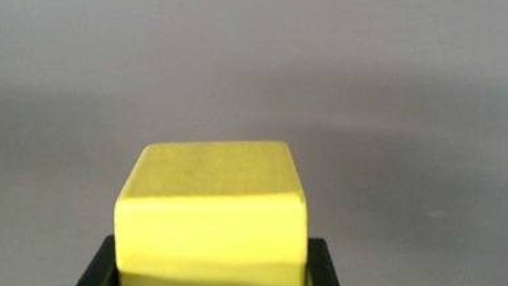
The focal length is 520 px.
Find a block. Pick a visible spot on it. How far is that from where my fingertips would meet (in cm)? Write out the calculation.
Where the fingertips would meet: pixel (219, 266), depth ≈ 16.4 cm
Block: pixel (209, 257), depth ≈ 13.3 cm
Forward = object depth - fingertip depth = 13.3 - 16.4 = -3.1 cm
Right of the fingertips ≈ -0.1 cm
Down from the fingertips ≈ -1.4 cm
Distance = √(forward² + right² + down²) = √((-3.1)² + (-0.1)² + (-1.4)²) = 3.4 cm
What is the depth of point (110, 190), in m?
0.362
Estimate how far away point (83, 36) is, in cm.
34.4
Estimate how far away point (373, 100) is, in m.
0.342
